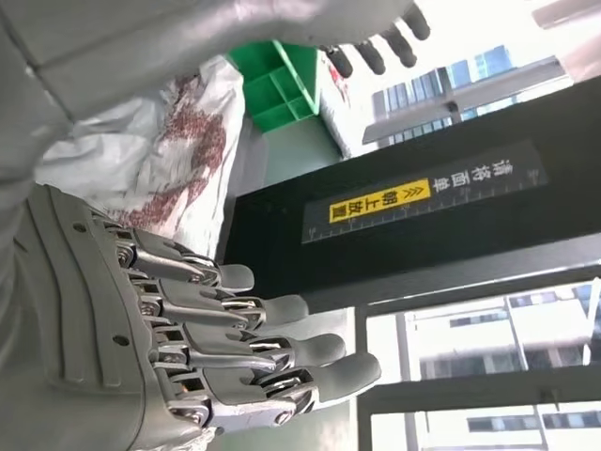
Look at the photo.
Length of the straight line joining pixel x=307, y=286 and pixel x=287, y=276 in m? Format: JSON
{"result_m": 0.023}
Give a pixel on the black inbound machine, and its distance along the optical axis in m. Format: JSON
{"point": [475, 225], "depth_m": 0.302}
